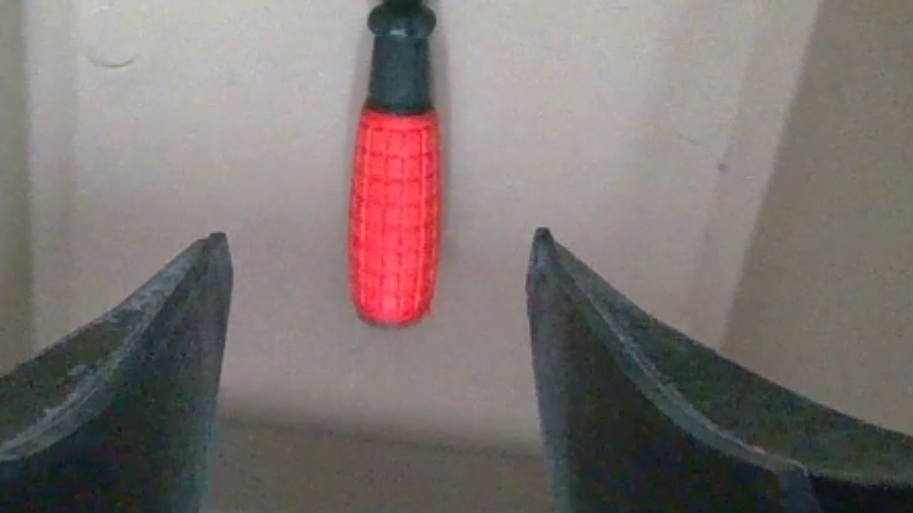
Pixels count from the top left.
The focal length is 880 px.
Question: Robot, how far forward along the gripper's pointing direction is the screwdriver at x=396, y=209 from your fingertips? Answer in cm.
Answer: 4.5

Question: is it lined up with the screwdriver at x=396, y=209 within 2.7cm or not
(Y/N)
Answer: N

